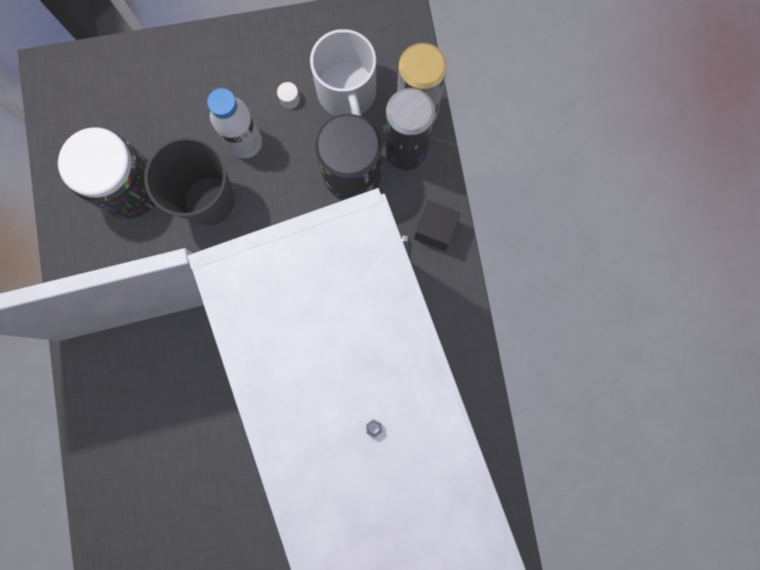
Quick one: depth of the mug seen at (344,70), in cm? Leave out the unit.
Answer:
85.0
Is the cap seen at (288,95) nearer than 50 centimetres to the camera or not? (yes/no)
Answer:
no
Estimate the camera's range to pixel (343,516). In cm, please. Leave out the unit.
Answer:
54.9
At what distance from the camera does the jar seen at (105,172) appear, in cm? Leave out the unit.
Answer:
72.4
How far away from the viewer does the can seen at (349,155) sit, in cm? Leave out the unit.
Answer:
72.5
Tell me the distance between the camera and pixel (347,352). In cm, please. Leave out the unit.
Answer:
56.7
At what distance from the camera does pixel (493,465) appear, in cm? Leave out the unit.
Answer:
78.6
